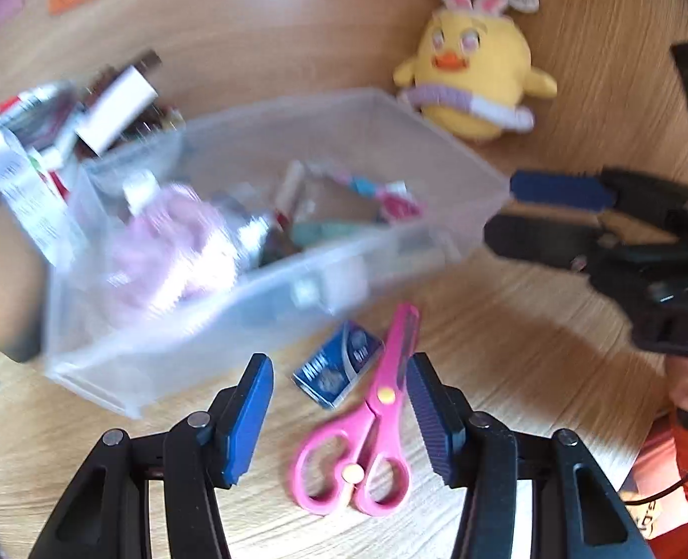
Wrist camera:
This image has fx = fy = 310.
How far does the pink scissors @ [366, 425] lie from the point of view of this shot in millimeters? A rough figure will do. 143mm
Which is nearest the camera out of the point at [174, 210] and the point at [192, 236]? the point at [192, 236]
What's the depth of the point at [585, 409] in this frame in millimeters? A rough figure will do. 154mm
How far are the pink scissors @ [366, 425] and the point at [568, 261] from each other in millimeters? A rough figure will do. 119mm
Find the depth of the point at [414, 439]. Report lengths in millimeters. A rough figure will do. 146mm
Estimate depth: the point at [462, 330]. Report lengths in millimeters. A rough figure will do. 188mm
